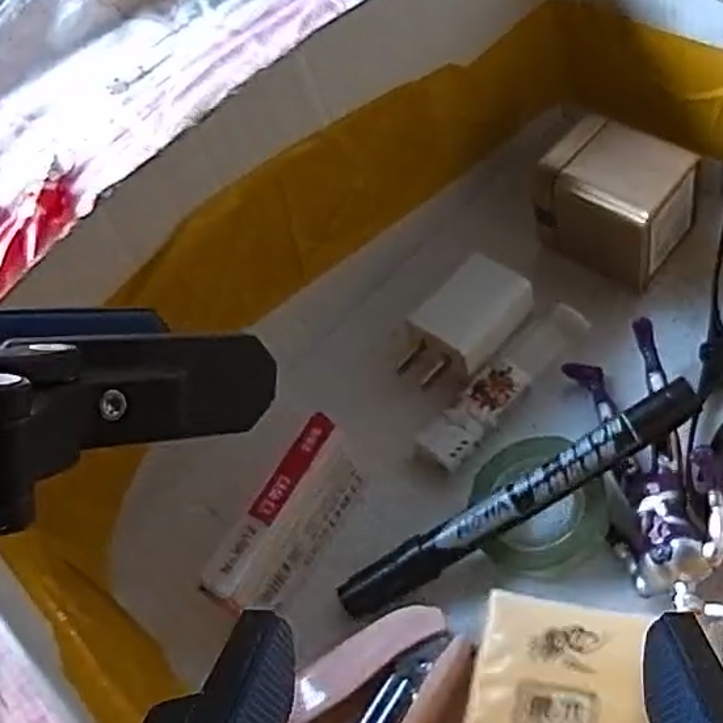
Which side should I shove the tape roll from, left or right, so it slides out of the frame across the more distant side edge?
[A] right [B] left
[A] right

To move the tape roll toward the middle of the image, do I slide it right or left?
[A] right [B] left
[B] left

